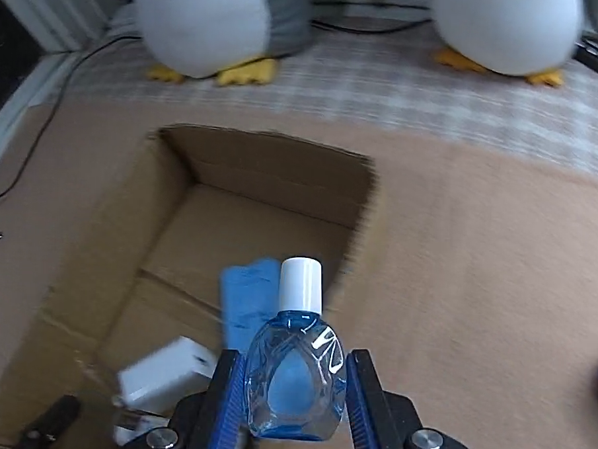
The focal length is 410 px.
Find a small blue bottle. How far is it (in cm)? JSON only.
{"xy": [293, 366], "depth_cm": 11.4}
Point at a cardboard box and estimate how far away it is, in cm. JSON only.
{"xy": [205, 199], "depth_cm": 29.3}
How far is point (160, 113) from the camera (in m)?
0.374
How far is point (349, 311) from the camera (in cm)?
19.8
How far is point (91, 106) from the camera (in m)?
0.433
